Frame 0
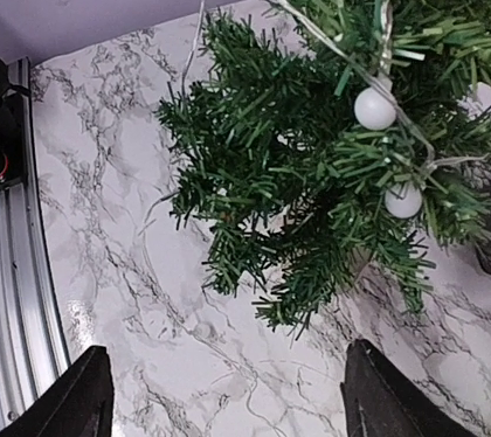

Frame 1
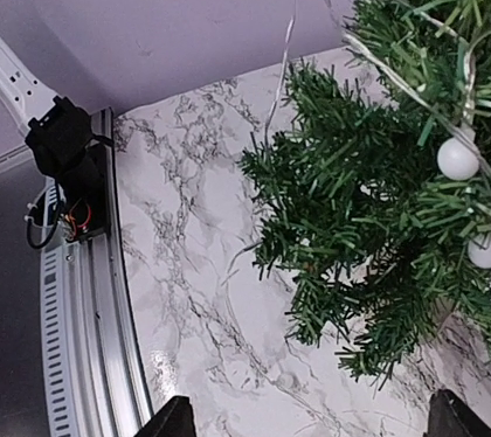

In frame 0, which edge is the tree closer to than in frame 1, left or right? Left
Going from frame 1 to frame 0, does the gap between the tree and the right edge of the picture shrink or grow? Grow
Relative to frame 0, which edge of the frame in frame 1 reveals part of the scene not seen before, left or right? Left
